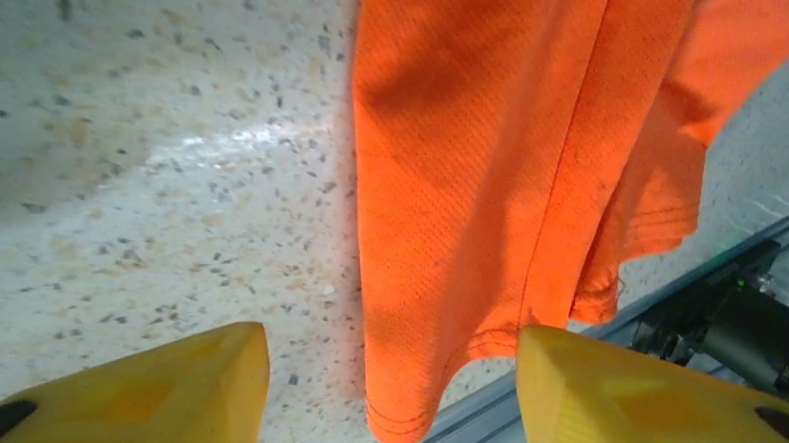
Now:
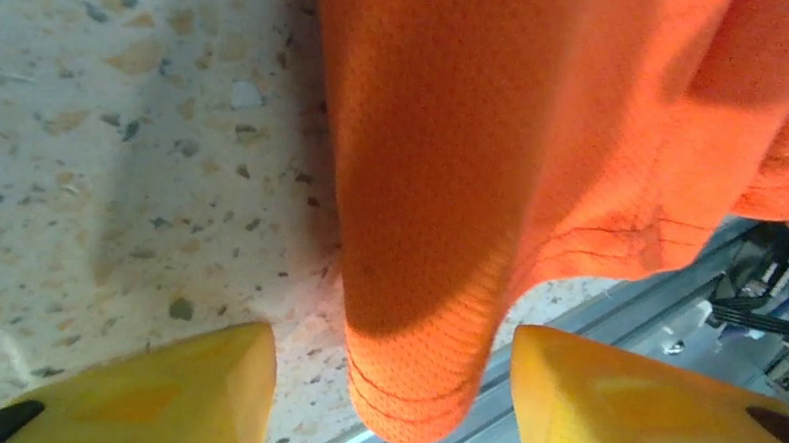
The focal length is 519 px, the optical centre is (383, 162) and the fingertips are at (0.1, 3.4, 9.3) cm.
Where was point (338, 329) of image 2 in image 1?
[360, 389]
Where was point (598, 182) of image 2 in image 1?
[493, 308]
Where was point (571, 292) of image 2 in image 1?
[500, 364]
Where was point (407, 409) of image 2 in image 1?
[395, 427]
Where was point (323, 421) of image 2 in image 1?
out of view
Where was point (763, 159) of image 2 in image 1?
[580, 292]
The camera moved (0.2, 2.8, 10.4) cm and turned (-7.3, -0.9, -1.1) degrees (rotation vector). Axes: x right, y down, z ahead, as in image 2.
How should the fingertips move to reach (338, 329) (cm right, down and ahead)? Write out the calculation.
Match in image 1: (360, 389)
Lens distortion: small
With the camera's turn undone = (360, 389) rotated by (7.3, 0.9, 1.1) degrees = (365, 314)
Disparity in x = 365 - 338 = 27 px
Pixels from centre = 365 - 383 = -18 px
Depth = (focal length * move right - pixels from centre * move ahead) / disparity = (519 * 0.2 - (-18) * 10.4) / 27 = (103.8 - (-187.2)) / 27 = 291 / 27 = 10.8 cm
Right of the camera = (x - centre x) * depth / focal length = (338 - 383) * 10.8 / 519 = -0.9 cm
Down from the camera = (y - centre y) * depth / focal length = (329 - 162) * 10.8 / 519 = 3.5 cm
From the fingertips = (right, down, depth) - fingertips = (-0.9, 3.5, 10.8) - (0.1, 3.4, 9.3) = (-1.0, 0.1, 1.5) cm
Would the fingertips close on that exact spot? maybe
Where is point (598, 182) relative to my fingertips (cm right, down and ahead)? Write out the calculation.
Match in image 1: (493, 308)
Lens distortion: small
With the camera's turn undone = (493, 308) rotated by (7.3, 0.9, 1.1) degrees = (496, 241)
Disparity in x = 496 - 598 = -102 px
Pixels from centre = 496 - 383 = 113 px
Depth = (focal length * move right - pixels from centre * move ahead) / disparity = (519 * 0.2 - 113 * 10.4) / (-102) = (103.8 - 1175.2) / (-102) = -1071.4 / (-102) = 10.5 cm
Right of the camera = (x - centre x) * depth / focal length = (598 - 383) * 10.5 / 519 = 4.3 cm
Down from the camera = (y - centre y) * depth / focal length = (182 - 162) * 10.5 / 519 = 0.4 cm
From the fingertips = (right, down, depth) - fingertips = (4.3, 0.4, 10.5) - (0.1, 3.4, 9.3) = (4.2, -3.0, 1.2) cm
Would the fingertips close on that exact spot? no
